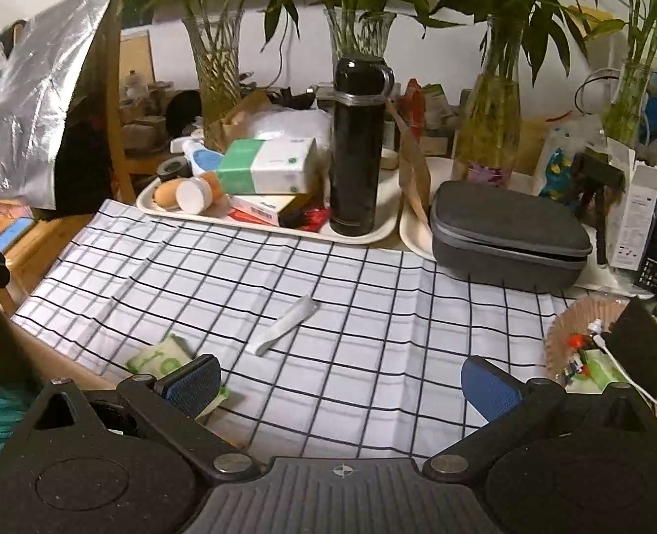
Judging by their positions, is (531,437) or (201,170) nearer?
(531,437)

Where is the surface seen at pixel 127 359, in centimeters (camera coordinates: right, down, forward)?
(-22.5, 10.1, 36.2)

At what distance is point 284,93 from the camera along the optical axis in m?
0.868

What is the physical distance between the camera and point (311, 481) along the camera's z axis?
0.173 ft

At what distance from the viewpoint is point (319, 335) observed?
39.3 centimetres

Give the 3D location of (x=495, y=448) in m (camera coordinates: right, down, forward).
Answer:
(0.031, 0.034, 0.059)

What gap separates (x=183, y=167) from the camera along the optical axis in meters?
0.593

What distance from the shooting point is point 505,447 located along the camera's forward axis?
59mm

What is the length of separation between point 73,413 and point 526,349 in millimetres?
413

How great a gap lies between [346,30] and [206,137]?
13.47 inches

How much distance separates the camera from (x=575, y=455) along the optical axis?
5.0cm

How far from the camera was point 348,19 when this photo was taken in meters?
0.437

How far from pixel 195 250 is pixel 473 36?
3.002 feet

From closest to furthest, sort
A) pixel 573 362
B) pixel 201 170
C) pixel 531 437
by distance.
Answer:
1. pixel 531 437
2. pixel 573 362
3. pixel 201 170

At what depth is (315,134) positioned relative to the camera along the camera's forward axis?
57.2cm

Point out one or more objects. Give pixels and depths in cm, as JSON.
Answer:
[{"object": "cloth", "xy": [373, 321], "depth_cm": 40.5}, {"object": "grey case", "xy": [506, 237], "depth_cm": 38.7}, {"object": "woven basket", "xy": [565, 326], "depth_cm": 36.4}, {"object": "tissue pack", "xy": [268, 166], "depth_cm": 49.6}, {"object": "black flask", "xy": [355, 146], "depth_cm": 43.5}, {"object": "tray", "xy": [370, 238], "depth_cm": 49.2}]

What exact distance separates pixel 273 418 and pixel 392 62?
3.215 feet
